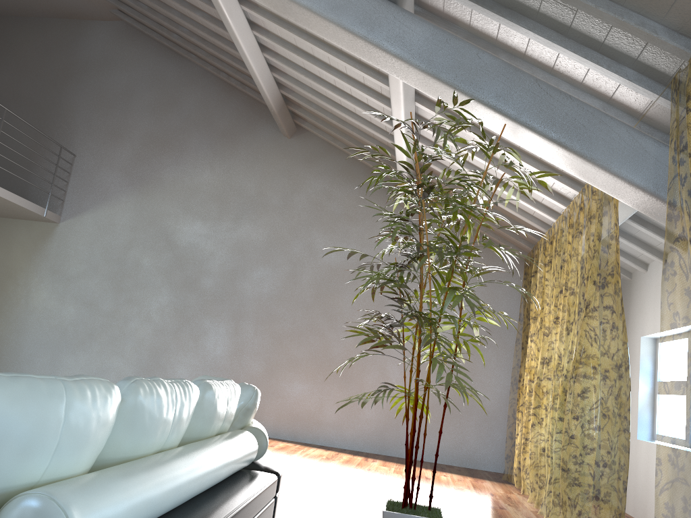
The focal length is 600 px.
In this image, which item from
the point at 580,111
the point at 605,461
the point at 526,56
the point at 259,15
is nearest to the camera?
the point at 580,111

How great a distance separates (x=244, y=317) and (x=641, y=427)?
4.87 metres

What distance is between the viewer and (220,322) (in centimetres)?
807

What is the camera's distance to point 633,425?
219 inches

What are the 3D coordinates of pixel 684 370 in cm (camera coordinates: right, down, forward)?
(511, 168, 901)

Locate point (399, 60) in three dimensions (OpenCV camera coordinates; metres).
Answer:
(0.33, -1.22, 3.68)

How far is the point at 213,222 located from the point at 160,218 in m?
0.79

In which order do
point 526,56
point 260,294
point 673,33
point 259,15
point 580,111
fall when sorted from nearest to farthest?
point 673,33, point 580,111, point 526,56, point 259,15, point 260,294

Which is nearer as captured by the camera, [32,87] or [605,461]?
[32,87]

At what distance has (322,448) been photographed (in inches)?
285

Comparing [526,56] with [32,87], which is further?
[32,87]

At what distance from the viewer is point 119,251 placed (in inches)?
333

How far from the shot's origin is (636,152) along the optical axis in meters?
3.35

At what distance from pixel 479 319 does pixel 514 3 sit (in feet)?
6.16

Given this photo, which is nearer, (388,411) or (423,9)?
(423,9)

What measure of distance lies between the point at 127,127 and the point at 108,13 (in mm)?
1850

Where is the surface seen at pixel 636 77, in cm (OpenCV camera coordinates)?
(165, -103, 340)

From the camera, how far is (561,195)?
17.8 feet

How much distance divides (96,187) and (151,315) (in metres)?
2.11

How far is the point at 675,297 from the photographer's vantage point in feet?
30.5

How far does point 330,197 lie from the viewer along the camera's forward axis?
27.1ft

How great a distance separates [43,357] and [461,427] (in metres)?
5.71

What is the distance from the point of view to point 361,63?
5496 millimetres
